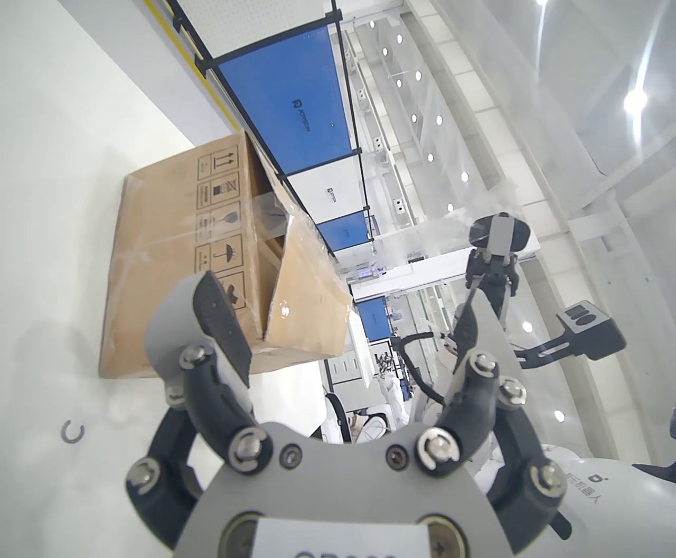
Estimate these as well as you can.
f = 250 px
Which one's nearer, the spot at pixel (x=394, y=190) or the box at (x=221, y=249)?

the box at (x=221, y=249)

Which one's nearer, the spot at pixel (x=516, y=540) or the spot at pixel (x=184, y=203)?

the spot at pixel (x=516, y=540)

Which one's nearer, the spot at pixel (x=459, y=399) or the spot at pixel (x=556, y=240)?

the spot at pixel (x=459, y=399)

